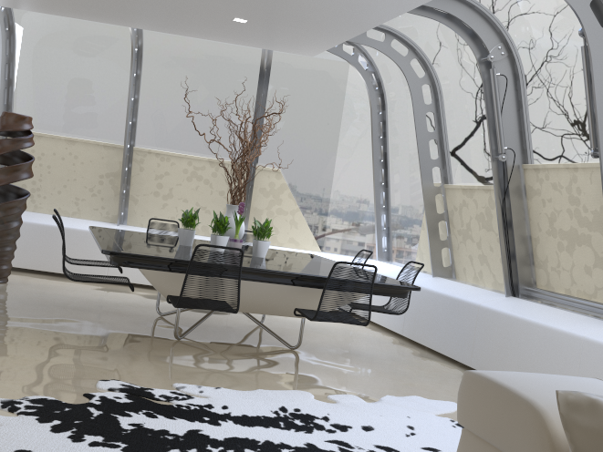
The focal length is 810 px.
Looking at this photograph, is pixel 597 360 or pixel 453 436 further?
pixel 597 360

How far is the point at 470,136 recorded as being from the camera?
8093 millimetres

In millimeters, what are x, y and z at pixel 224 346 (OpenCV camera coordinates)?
(-645, 1021, 6872)

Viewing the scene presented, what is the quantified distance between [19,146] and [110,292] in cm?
190

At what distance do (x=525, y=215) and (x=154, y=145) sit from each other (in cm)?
504

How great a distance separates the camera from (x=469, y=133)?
810 cm

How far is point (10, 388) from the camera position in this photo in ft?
15.2

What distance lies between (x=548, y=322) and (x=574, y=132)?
1543mm

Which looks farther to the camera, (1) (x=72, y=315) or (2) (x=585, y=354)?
(1) (x=72, y=315)

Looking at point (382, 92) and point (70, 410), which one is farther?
point (382, 92)

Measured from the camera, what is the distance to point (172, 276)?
20.5ft

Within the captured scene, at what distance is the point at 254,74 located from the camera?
999 centimetres

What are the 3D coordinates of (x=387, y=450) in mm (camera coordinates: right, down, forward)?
(464, 1215, 4353)

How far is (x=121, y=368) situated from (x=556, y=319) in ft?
10.9

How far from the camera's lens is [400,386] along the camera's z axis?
243 inches

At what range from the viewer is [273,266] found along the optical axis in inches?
253

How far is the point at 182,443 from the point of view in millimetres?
4014

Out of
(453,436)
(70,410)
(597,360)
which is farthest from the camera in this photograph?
(597,360)

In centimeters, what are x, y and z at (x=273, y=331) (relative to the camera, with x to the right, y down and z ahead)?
(-28, 105, 809)

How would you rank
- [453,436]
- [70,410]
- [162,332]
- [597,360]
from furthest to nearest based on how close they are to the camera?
[162,332] → [597,360] → [453,436] → [70,410]

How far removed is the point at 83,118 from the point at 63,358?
205 inches

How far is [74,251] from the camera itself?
395 inches

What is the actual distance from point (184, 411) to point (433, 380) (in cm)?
268
